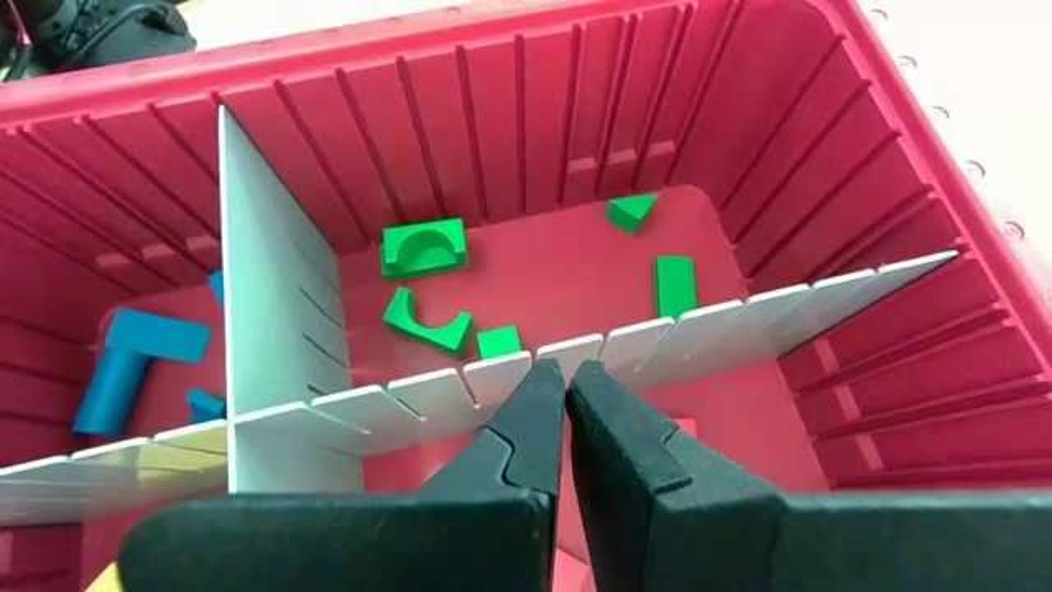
Input: If the blue block located at (166, 337) and the green block located at (424, 247) traded places in a tray, with the green block located at (424, 247) moving to where the blue block located at (166, 337) is, which way in the image would the green block located at (424, 247) move, left or right?
Output: Left.
Input: To drag a cursor across this photo from the green block located at (424, 247) to the blue block located at (166, 337), which way would you move the mouse, left or right?
Output: Left.
